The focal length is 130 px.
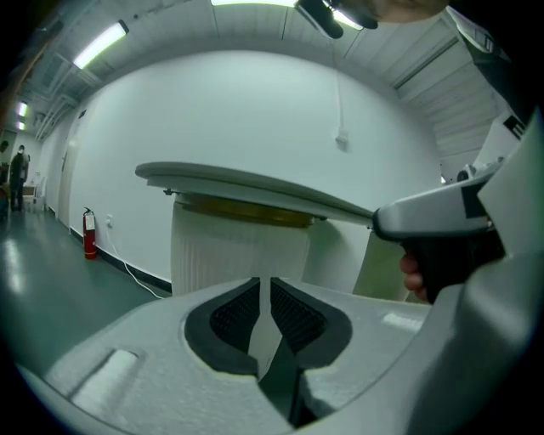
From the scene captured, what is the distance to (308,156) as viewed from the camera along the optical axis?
2.492ft

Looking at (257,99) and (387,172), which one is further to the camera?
(387,172)

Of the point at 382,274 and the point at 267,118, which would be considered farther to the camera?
the point at 267,118

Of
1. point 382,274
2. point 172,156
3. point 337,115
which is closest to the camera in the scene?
point 382,274

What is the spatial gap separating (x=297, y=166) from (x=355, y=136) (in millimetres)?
577

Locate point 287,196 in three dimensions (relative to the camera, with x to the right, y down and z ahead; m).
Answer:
(0.017, -0.021, 0.135)

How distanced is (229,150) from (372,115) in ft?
4.236

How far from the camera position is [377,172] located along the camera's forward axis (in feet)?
2.688

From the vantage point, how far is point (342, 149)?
30.69 inches

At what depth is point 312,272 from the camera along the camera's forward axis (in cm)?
76.9

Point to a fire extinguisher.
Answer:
(89, 234)

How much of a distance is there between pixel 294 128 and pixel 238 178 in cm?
85.5

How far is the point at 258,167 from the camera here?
0.735m

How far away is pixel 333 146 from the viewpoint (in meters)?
0.773

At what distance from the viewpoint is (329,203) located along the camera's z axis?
6.07 inches

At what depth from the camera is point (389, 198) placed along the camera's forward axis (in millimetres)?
844

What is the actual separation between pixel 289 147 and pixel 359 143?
0.574 m

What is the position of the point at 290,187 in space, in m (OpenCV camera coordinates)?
(0.018, -0.028, 0.120)
